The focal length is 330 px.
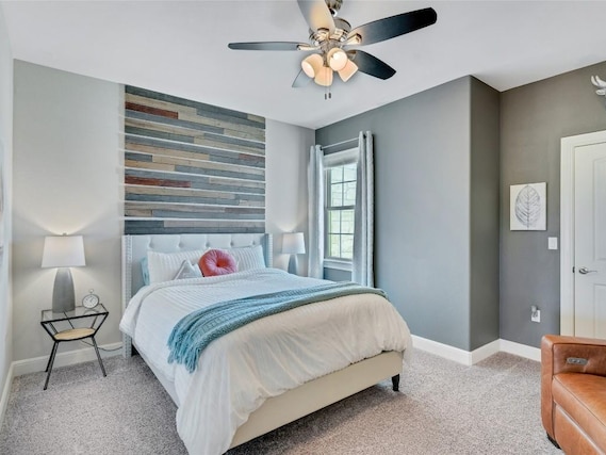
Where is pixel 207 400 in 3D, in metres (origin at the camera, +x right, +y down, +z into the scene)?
(-0.49, 0.87, 1.69)

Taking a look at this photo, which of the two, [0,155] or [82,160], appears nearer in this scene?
[0,155]

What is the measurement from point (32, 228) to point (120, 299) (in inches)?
39.9

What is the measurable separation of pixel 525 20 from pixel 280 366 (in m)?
2.85

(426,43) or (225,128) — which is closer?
(426,43)

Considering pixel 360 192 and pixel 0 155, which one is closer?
pixel 0 155

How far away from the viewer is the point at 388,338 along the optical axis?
248cm

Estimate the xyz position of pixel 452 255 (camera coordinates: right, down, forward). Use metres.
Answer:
(1.50, 0.28, 3.32)

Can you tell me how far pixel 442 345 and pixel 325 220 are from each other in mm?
2290

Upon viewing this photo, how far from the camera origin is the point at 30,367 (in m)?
2.97

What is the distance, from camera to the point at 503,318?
3497 millimetres

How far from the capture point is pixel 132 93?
3507mm

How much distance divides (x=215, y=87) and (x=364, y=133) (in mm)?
1828

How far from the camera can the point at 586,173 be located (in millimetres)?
2971

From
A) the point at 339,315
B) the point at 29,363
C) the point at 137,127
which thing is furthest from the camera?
the point at 137,127

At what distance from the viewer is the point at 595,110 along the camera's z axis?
292 centimetres

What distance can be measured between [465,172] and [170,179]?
10.2ft

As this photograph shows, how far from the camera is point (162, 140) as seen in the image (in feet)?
12.1

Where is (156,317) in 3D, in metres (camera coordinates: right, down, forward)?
(-1.07, 0.65, 2.44)

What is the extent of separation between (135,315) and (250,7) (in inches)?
99.9

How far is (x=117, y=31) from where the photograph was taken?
250cm

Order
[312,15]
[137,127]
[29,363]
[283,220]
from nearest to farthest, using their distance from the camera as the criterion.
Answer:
[312,15], [29,363], [137,127], [283,220]

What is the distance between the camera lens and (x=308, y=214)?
496cm
